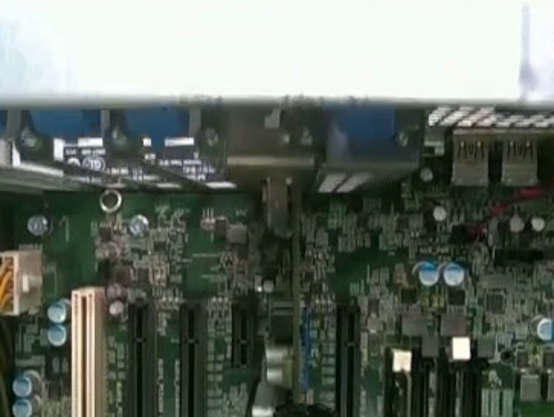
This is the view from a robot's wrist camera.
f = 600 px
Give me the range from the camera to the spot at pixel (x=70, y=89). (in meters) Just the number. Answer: 0.091
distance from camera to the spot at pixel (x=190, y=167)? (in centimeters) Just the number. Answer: 17.2
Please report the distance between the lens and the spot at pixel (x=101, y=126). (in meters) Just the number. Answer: 0.129
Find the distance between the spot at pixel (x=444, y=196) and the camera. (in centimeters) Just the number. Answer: 23.7
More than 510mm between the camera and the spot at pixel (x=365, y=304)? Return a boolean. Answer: false
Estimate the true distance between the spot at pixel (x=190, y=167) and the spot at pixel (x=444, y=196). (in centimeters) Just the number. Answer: 11.2
